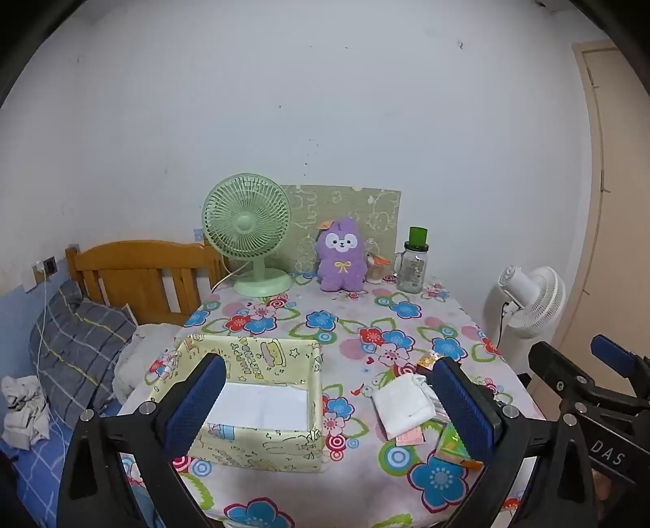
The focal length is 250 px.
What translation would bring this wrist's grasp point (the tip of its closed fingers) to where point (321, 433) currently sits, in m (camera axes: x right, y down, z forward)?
(-0.006, 0.109, 0.079)

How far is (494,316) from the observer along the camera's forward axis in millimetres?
933

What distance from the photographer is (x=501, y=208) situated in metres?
0.746

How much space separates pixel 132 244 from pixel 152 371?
64.9 cm

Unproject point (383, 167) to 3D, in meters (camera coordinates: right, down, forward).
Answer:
(0.174, -0.363, 0.708)

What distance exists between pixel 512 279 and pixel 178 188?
1.186 m

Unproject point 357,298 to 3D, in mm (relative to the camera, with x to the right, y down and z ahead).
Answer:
(81, 39, 677)

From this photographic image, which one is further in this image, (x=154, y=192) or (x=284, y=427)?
(x=154, y=192)

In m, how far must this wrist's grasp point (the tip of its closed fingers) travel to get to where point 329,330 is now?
0.407

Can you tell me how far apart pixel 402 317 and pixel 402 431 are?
336mm

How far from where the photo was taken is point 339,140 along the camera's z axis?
0.673 m

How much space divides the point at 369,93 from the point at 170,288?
99.1cm

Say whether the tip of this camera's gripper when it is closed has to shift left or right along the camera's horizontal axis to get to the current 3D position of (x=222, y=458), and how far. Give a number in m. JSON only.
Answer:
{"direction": "left", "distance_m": 0.124}

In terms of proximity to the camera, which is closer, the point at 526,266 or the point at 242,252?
the point at 242,252

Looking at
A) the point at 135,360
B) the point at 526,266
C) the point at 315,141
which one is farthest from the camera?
the point at 526,266

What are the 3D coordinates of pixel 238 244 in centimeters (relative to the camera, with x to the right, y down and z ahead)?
(-21.2, -9.4, 56.8)

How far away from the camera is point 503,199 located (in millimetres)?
733

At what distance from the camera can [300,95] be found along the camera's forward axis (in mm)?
606

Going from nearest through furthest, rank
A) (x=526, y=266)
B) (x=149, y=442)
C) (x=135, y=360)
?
(x=149, y=442)
(x=135, y=360)
(x=526, y=266)

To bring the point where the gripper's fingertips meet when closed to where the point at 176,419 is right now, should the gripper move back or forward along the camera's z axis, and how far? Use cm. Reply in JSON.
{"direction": "back", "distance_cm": 6.8}

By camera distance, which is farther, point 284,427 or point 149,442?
point 284,427

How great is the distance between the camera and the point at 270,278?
2.386ft

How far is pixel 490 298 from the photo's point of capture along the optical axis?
2.943 ft

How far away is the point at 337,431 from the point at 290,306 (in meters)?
0.375

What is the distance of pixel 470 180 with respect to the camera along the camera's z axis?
0.713 m

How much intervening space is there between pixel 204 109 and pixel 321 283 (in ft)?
2.300

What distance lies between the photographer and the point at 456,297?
2.922ft
